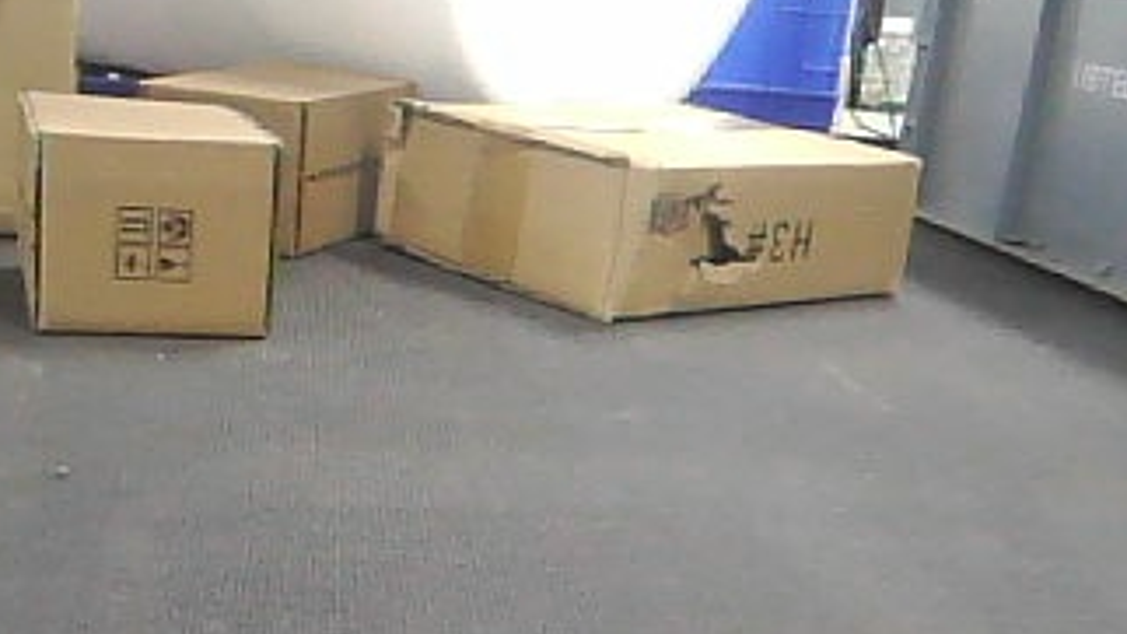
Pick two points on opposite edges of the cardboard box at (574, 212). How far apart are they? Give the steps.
Actual span ≈ 31.1 cm
Edges: (383, 210), (911, 217)
Apparent span = √((911 − 383)² + (217 − 210)²) = 528 px
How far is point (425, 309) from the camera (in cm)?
91.2
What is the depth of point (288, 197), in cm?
100.3
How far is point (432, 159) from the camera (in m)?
1.01
